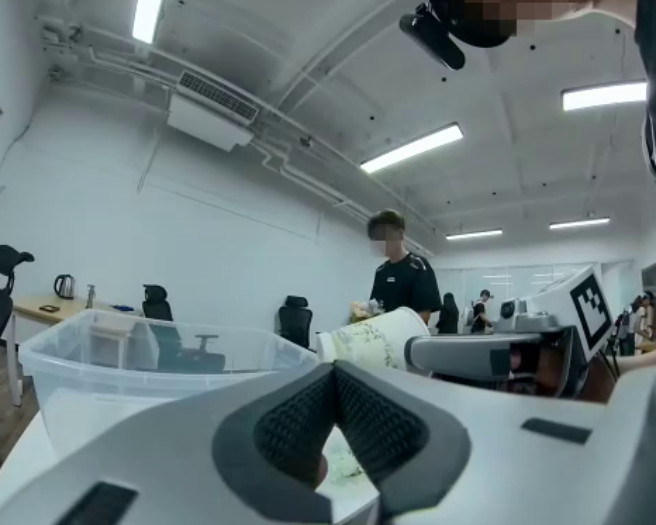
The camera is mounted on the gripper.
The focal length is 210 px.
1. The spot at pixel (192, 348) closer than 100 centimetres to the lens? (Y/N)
Y
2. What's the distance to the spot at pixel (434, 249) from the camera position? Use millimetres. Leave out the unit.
5989
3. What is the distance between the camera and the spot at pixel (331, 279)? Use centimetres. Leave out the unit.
387.4
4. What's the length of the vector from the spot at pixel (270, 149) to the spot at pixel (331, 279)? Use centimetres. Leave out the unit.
238.1
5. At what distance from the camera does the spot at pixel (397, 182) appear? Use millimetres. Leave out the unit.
4226
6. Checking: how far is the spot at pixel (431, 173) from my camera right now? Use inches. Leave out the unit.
148.2
